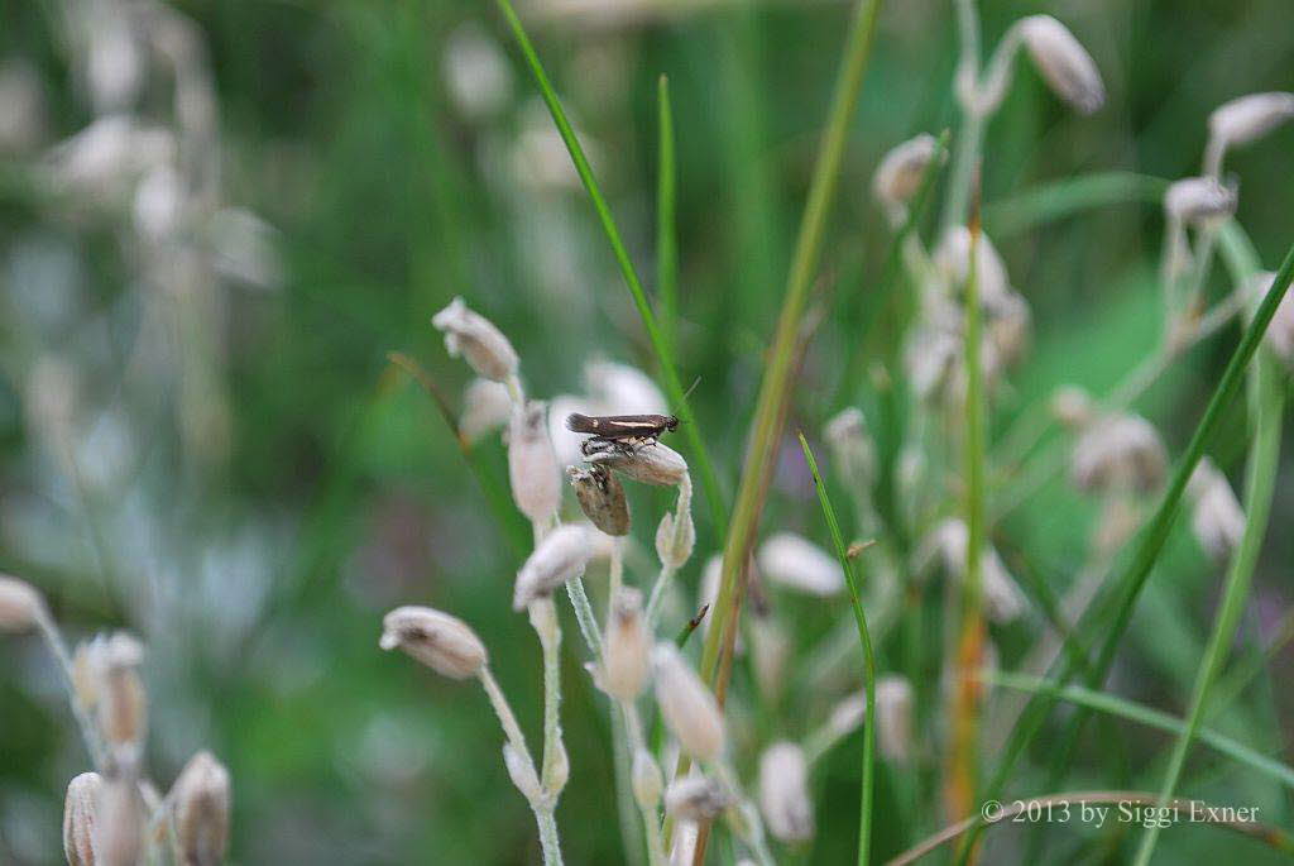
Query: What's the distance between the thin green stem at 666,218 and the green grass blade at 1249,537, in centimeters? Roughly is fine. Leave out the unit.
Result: 6
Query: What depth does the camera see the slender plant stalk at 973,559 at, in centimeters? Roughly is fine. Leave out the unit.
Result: 16
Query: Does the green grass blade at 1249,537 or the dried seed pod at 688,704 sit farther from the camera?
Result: green grass blade
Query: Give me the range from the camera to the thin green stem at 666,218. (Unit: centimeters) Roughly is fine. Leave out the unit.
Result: 17
